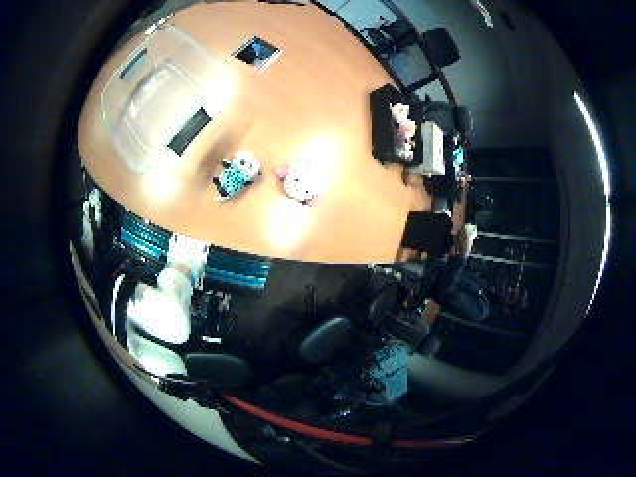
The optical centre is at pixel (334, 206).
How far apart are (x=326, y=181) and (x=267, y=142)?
0.892 feet

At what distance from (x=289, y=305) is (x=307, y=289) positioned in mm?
258

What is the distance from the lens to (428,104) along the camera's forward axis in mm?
1396

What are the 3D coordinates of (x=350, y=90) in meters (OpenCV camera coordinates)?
(0.077, -0.576, 0.652)

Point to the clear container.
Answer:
(154,94)

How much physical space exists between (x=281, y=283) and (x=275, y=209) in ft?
3.751

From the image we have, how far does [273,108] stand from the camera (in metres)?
0.446

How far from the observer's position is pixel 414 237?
939 millimetres

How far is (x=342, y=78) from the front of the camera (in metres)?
0.617

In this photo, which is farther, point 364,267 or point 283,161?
point 364,267

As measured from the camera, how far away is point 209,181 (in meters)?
0.353

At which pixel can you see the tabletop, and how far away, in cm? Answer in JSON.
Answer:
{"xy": [328, 110], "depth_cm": 58.3}

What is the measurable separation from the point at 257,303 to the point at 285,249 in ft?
3.776

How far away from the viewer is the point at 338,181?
0.638 m

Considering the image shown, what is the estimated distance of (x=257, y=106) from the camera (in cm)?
41.3

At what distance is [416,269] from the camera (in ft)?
3.096

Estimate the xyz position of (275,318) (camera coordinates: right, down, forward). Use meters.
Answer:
(-0.630, 1.212, 1.226)

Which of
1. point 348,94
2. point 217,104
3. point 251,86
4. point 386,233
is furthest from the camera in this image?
point 386,233

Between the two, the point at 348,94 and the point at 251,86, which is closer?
the point at 251,86
